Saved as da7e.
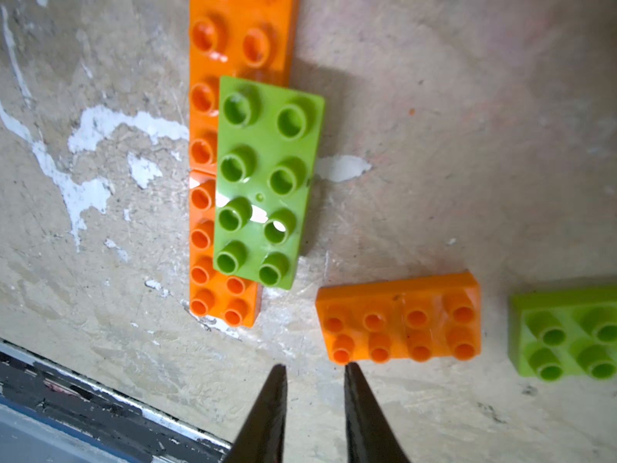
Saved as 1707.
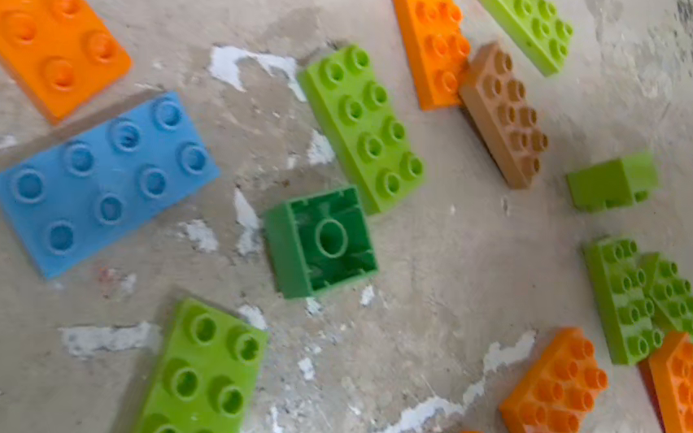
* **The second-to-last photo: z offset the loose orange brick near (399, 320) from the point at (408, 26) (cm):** 2.6
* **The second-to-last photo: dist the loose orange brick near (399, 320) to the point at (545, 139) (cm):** 7.6
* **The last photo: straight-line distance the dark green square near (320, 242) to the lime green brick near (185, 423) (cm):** 7.4
